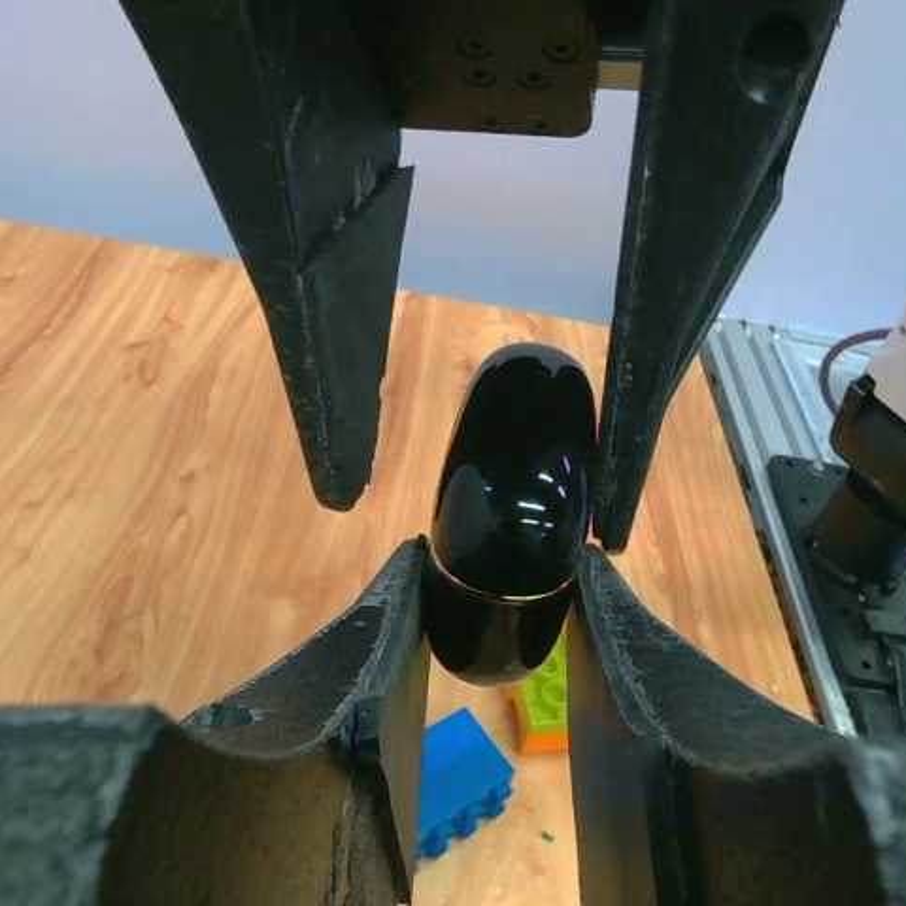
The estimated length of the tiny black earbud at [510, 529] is 5.6 centimeters.
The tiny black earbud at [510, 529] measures 2.3 centimeters across.
